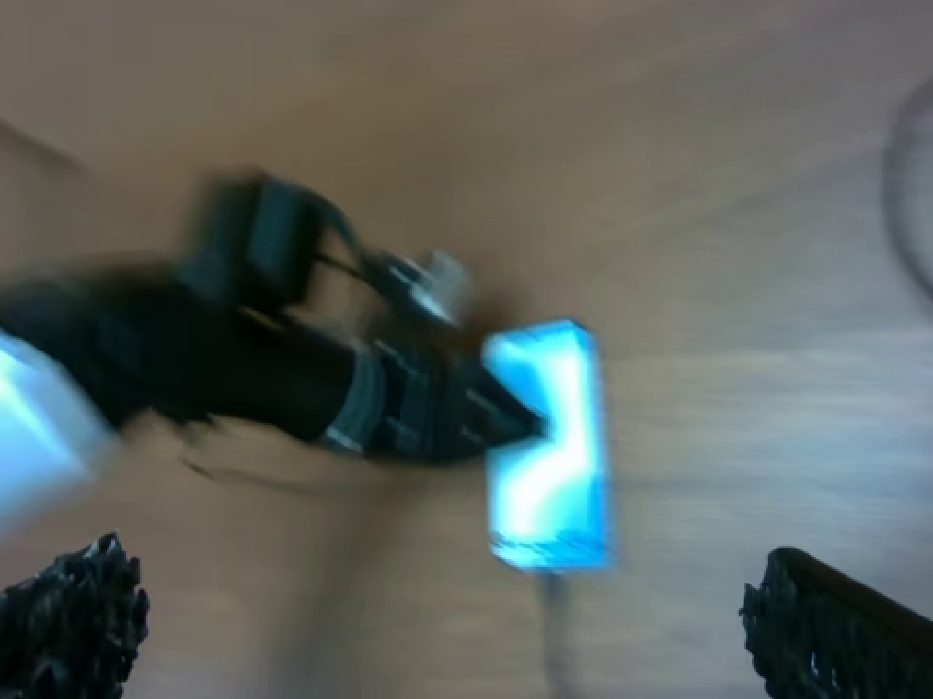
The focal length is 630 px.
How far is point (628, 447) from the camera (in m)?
0.39
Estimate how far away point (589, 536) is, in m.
0.39
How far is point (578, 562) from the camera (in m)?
0.39
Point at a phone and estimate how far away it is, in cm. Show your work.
Pixel: (547, 468)
Edges: (543, 325), (550, 570)
Span in the image = √((550 − 543)² + (570 − 325)²) = 245 px
Actual span ≈ 16.0 cm
Distance from the camera = focal length × actual span / span in the image = 630 × 16.0 / 245 = 41.1 cm
